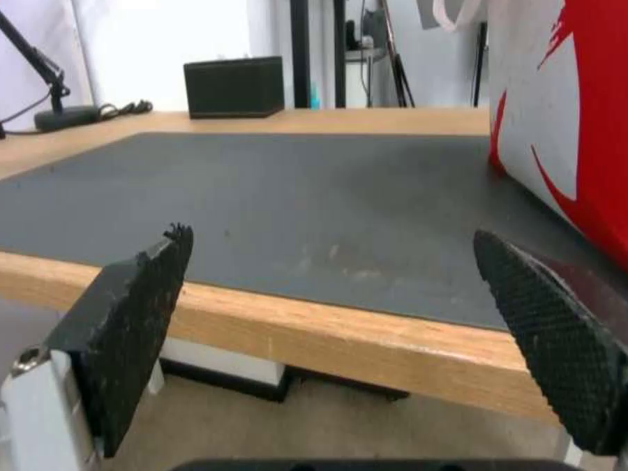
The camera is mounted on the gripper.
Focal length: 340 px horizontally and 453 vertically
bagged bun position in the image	Not in view
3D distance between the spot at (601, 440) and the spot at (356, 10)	298.3 cm
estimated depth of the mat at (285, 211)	33.4 cm
